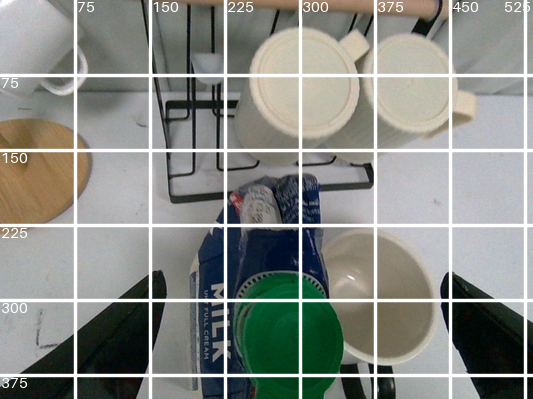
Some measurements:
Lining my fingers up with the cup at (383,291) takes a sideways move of 9.4 cm to the right.
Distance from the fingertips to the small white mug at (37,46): 24.1 cm.
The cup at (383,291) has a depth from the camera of 29.2 cm.
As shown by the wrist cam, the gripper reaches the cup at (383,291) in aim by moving down.
